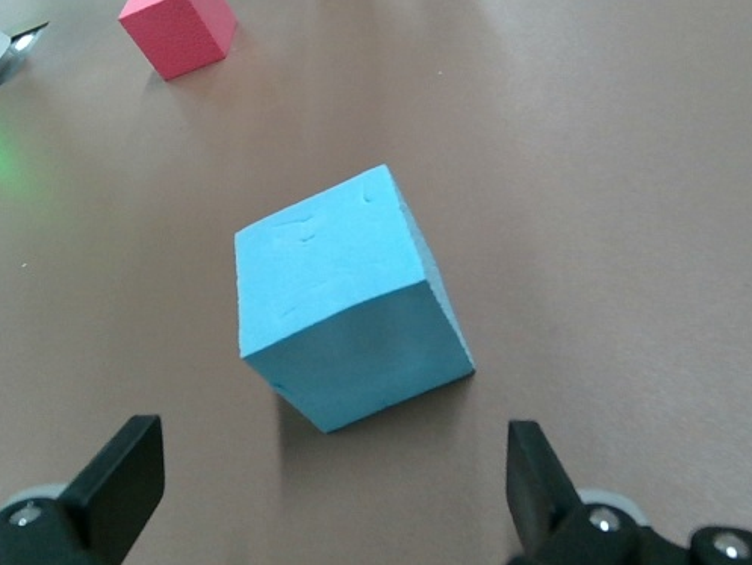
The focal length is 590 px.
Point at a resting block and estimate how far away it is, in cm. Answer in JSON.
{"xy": [350, 330], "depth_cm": 18.3}
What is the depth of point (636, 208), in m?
0.24
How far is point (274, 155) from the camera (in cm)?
35.3
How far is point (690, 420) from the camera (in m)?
0.18
